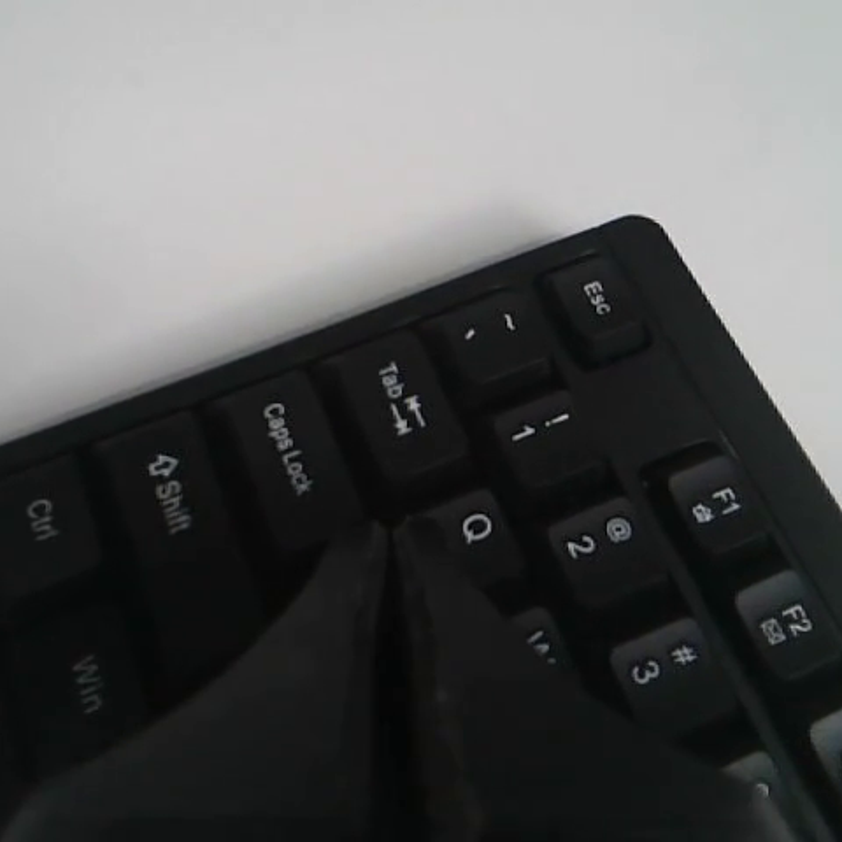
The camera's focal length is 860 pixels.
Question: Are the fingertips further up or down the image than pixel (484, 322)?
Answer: Down.

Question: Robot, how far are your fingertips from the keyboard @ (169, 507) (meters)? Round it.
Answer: Around 0.04 meters.

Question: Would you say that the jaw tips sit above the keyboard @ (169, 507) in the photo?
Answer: No.

